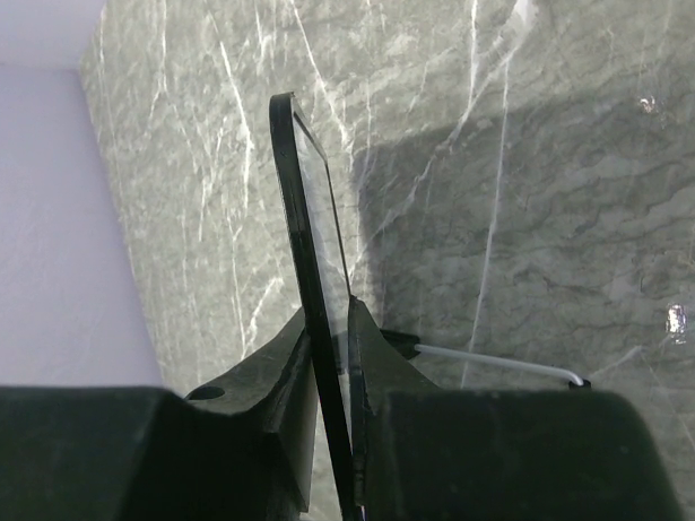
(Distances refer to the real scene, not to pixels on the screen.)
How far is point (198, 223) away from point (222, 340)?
149mm

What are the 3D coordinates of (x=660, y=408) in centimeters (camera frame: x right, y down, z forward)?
(14.7, 6.9, 20.5)

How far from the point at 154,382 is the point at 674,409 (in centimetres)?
80.3

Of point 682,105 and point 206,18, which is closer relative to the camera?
point 682,105

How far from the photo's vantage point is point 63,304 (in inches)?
28.70

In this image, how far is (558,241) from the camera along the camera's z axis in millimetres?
222

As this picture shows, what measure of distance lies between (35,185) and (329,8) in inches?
25.57

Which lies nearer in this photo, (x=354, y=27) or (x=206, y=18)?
(x=354, y=27)

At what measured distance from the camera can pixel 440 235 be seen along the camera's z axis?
27.5 centimetres

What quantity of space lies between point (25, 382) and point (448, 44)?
78.1 cm

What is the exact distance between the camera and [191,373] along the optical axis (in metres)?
0.670

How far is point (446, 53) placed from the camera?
0.243 metres

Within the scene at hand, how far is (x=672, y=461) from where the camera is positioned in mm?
207

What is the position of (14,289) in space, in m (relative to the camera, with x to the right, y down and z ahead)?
(-0.520, 0.046, 0.689)

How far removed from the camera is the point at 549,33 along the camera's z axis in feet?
0.664

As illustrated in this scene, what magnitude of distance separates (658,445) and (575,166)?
0.139 m

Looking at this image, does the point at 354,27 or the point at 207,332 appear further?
the point at 207,332

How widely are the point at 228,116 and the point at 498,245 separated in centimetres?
29.5

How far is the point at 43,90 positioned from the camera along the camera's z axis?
0.730m

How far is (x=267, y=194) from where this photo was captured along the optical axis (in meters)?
0.404

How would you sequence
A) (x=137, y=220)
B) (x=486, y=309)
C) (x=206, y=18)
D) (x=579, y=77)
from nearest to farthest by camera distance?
(x=579, y=77)
(x=486, y=309)
(x=206, y=18)
(x=137, y=220)

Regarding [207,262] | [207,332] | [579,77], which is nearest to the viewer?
[579,77]

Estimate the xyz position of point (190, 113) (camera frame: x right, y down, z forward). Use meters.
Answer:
(-0.170, -0.159, 0.479)
